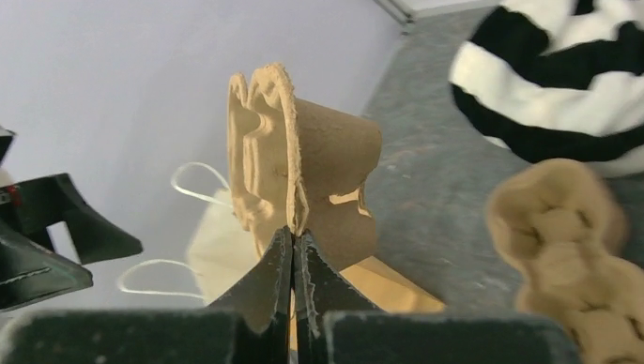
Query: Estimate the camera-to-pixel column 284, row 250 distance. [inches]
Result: Roughly 4.6 inches.
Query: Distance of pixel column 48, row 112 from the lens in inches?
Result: I'd say 27.9 inches.
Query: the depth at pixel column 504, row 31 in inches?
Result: About 20.3 inches.
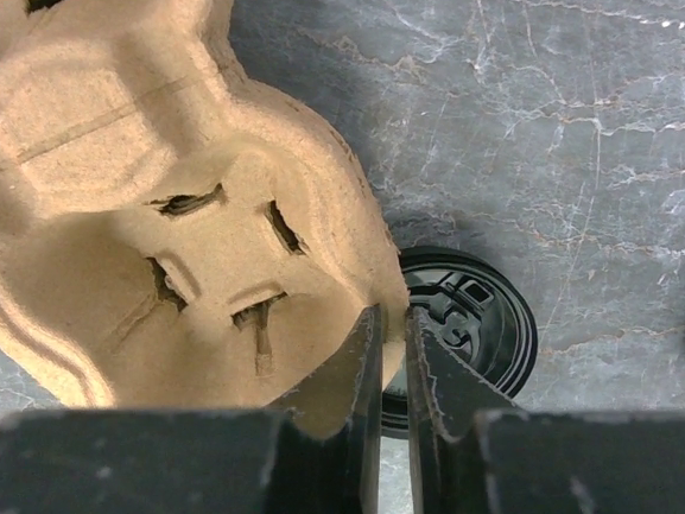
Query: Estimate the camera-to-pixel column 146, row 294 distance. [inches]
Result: Roughly 7.0 inches.
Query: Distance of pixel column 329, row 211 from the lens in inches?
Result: I'd say 5.5 inches.
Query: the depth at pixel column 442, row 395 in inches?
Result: About 3.2 inches.
